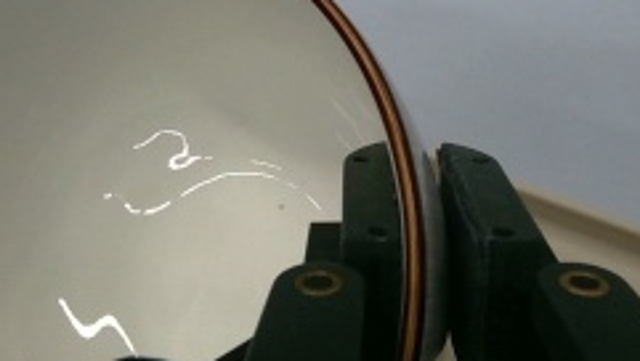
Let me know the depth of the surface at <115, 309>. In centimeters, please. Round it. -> Close to 14 cm.
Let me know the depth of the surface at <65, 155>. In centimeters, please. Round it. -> Close to 14 cm.
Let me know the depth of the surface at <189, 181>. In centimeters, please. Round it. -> Close to 14 cm.
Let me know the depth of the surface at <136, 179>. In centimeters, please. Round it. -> Close to 14 cm.
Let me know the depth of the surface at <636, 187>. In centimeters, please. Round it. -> Close to 17 cm.
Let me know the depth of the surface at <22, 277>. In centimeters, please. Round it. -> Close to 14 cm.
